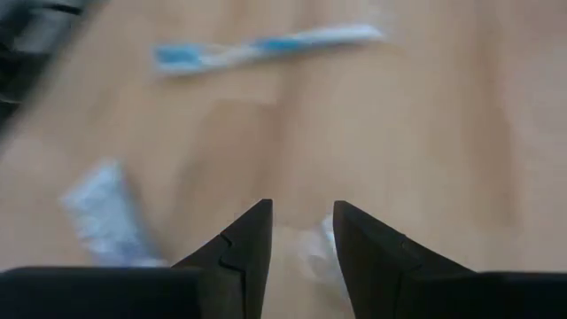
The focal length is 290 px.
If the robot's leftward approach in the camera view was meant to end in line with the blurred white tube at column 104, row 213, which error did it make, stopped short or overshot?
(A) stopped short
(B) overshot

A

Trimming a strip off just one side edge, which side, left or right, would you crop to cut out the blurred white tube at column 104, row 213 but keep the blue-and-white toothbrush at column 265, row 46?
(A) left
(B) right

A

